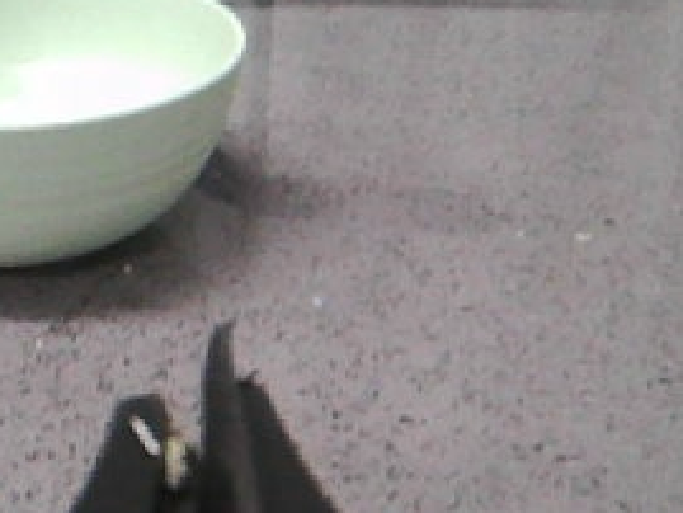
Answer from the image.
Prompt: Estimate the camera's range to the point at x=112, y=354. Tell me briefly.
Response: The camera depth at the point at x=112, y=354 is 30.0 cm.

Prompt: Is the point at x=171, y=250 out past 72 cm from the camera? Yes or no?
Response: No

Prompt: Camera-to-point at x=666, y=130 range? Tell me briefly.
Response: The point at x=666, y=130 sits 45.1 cm from the camera.

Prompt: How far into the scene is the point at x=437, y=242, counting from the camera? Answer in a sentence.
Response: The point at x=437, y=242 lies at roughly 36.2 cm from the camera.

Prompt: Any idea how far the point at x=34, y=356 is from the point at x=666, y=130? Answer in a sentence.
Response: Taking depth into account, the point at x=34, y=356 and the point at x=666, y=130 are 25.0 cm apart.

